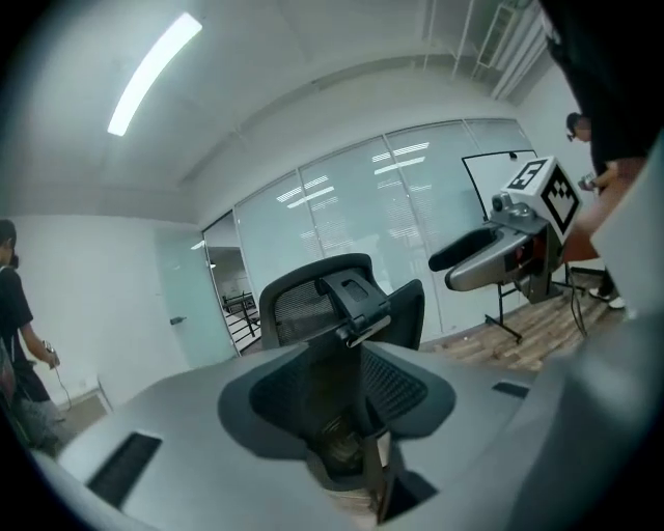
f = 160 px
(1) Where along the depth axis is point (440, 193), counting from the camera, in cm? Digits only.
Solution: 132.5
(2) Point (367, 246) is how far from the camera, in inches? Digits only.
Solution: 62.0
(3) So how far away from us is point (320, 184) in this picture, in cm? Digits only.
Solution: 162.5
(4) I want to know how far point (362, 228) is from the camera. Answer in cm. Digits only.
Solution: 156.8
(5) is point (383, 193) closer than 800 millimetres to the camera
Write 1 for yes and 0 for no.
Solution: 0
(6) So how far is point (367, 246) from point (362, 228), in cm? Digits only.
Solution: 19.0
